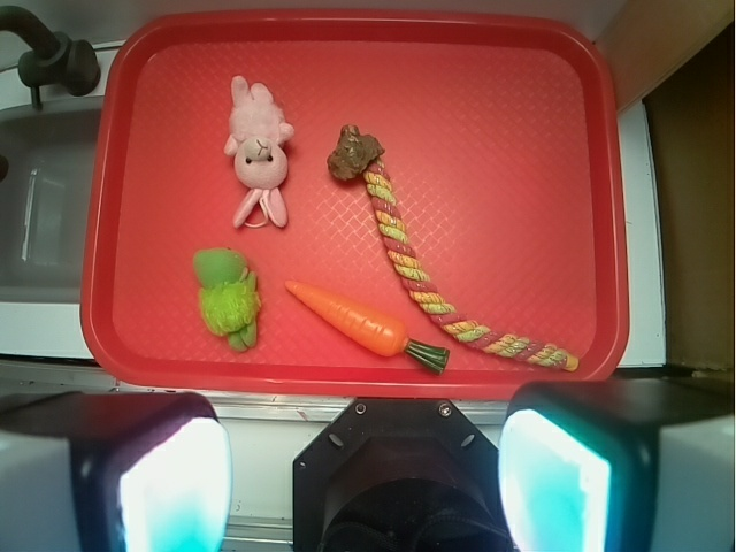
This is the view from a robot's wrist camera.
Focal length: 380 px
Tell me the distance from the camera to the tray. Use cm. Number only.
31.5
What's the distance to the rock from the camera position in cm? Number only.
28.4
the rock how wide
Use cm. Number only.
4.0
